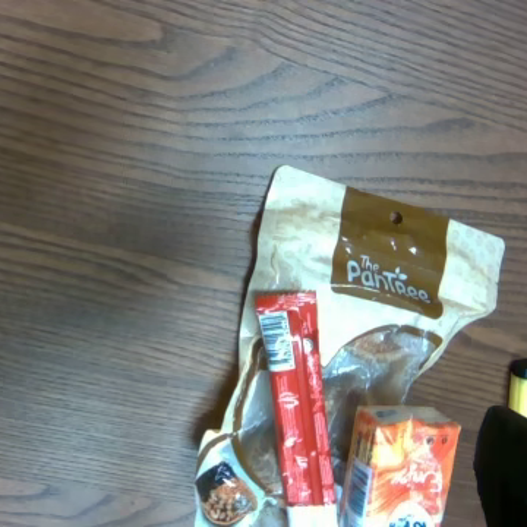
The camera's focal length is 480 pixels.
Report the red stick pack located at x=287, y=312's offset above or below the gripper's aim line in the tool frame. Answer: 6.6 centimetres down
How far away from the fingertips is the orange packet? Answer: 19.4 centimetres
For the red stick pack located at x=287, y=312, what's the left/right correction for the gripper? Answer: 4.0 centimetres right
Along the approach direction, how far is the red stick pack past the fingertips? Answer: 15.2 centimetres
